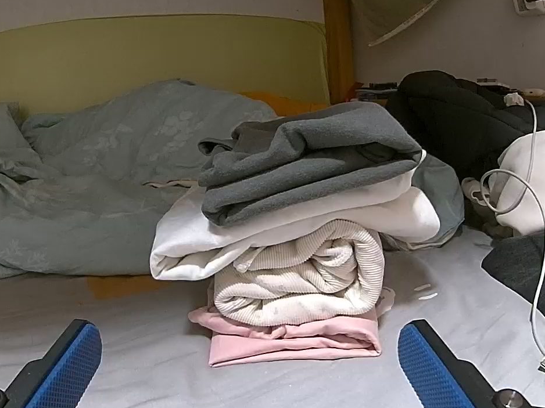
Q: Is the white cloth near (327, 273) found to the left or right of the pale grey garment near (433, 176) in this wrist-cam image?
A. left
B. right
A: A
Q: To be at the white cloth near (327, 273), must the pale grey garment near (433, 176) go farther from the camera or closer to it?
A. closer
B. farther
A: A
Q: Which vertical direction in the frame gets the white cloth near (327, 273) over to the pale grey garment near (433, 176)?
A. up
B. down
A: A
